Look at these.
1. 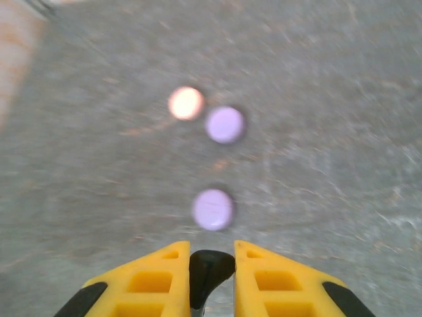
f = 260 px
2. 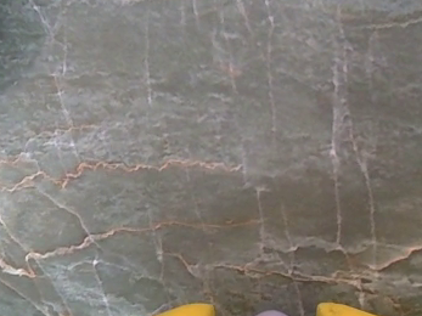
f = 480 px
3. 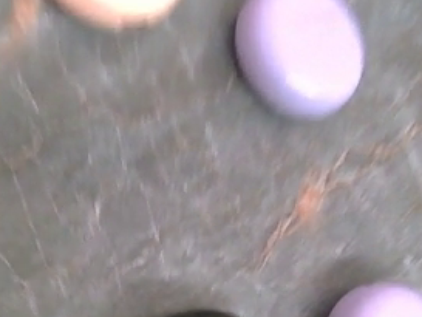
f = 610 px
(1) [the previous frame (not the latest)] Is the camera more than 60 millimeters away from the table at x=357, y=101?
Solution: yes
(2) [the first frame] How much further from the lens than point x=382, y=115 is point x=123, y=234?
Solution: roughly 80 millimeters
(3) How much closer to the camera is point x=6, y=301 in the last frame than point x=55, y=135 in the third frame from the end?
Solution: 334 millimeters
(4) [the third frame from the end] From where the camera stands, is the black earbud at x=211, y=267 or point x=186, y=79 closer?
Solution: the black earbud at x=211, y=267
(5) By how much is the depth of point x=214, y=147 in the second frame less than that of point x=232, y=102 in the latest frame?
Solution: 119 millimeters
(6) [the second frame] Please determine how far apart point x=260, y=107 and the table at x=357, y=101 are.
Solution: roughly 18 millimeters
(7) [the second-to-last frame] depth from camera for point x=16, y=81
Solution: roughly 107 millimeters
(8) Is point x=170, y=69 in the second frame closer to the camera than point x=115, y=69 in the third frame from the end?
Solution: yes
